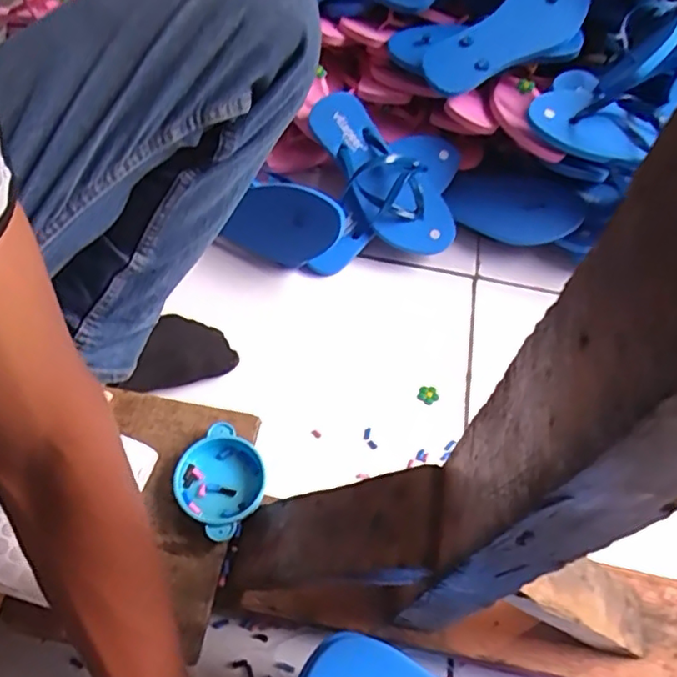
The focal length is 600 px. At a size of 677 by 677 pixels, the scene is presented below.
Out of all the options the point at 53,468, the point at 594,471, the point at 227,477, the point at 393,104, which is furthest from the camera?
the point at 393,104

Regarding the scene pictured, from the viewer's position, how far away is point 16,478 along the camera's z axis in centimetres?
31.8

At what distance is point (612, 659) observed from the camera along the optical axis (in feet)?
1.57

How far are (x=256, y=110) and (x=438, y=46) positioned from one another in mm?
443

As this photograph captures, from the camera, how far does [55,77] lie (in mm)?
364

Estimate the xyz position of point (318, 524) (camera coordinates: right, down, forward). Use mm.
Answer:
(-13, 126, 409)

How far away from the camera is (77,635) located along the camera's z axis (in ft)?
1.15

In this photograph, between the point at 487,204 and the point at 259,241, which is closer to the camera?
the point at 259,241

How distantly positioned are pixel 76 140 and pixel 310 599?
1.216 feet

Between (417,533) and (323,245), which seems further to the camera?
(323,245)

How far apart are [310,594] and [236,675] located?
109 mm

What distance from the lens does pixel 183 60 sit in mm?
363

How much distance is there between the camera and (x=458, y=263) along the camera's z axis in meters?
0.77

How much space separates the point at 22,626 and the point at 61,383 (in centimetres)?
23.7

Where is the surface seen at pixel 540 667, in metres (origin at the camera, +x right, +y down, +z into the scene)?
(0.159, 0.258, 0.473)

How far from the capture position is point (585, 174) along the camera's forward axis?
735 millimetres

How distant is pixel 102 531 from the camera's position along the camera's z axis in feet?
1.08

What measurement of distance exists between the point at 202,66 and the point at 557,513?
32.5cm

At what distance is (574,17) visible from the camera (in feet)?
2.45

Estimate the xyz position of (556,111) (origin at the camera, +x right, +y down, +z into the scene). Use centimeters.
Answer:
(25.9, -27.0, 71.0)

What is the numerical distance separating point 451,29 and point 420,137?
0.14 m

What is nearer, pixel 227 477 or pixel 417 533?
pixel 417 533

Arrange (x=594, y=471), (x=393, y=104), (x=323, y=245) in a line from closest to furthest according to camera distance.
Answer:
1. (x=594, y=471)
2. (x=323, y=245)
3. (x=393, y=104)
